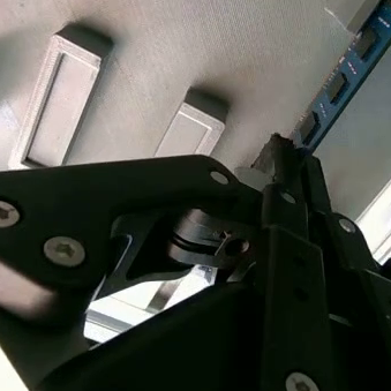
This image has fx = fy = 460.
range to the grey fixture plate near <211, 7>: 15.6 cm
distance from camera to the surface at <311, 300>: 8.4 cm
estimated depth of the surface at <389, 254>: 21.0 cm
